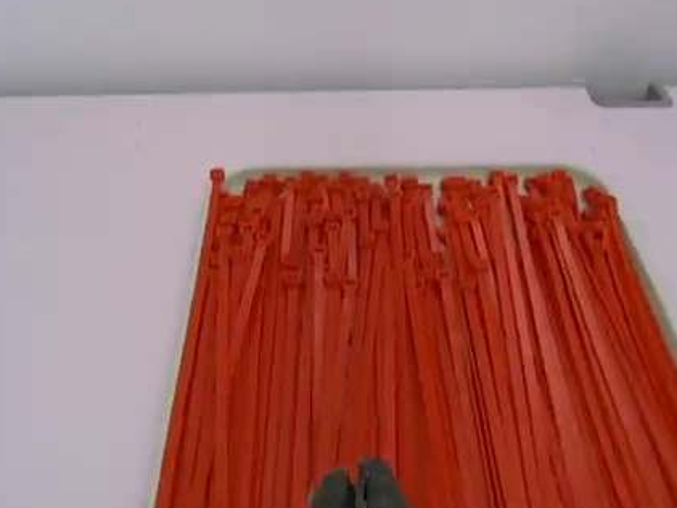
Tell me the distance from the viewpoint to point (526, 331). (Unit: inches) 13.1
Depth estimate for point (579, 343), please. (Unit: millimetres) 330
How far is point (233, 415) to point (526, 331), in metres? 0.158
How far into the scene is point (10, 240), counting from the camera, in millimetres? 396
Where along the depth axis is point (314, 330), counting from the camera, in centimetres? 33.5
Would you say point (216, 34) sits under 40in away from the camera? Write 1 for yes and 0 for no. 1
